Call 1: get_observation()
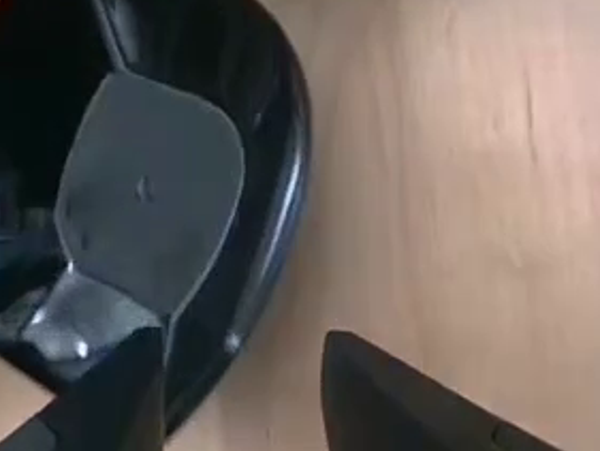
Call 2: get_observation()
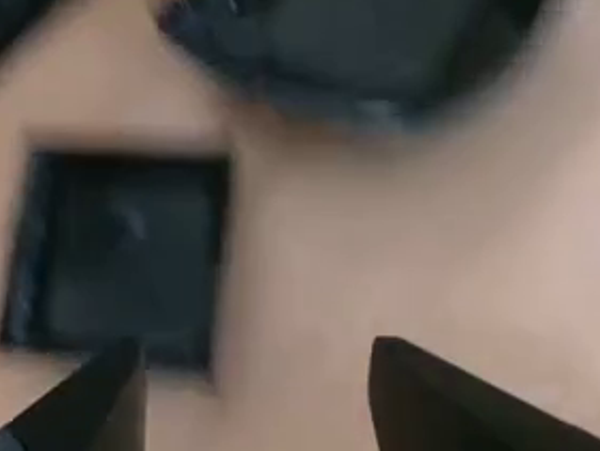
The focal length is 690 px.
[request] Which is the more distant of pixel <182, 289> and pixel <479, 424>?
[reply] pixel <182, 289>
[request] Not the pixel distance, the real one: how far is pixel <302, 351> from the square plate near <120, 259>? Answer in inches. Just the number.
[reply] 2.3
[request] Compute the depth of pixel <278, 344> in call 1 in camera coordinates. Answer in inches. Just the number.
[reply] 5.8
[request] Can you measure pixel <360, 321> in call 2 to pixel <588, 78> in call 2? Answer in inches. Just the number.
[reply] 3.5
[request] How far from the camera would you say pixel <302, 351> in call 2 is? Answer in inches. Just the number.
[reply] 7.4
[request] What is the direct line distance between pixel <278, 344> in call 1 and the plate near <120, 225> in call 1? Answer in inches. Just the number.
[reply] 1.8
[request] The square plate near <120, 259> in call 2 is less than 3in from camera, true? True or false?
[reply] False
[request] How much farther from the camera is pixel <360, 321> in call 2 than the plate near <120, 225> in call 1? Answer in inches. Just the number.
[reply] 1.4
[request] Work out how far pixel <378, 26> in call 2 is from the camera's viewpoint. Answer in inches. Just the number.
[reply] 7.8
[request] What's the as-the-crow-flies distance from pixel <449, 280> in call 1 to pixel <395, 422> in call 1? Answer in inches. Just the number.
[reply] 2.4
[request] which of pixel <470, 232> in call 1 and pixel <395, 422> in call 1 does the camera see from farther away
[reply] pixel <470, 232> in call 1
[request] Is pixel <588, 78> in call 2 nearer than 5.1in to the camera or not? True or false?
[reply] False
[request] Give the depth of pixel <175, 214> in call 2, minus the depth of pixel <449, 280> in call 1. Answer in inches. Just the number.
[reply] 2.4
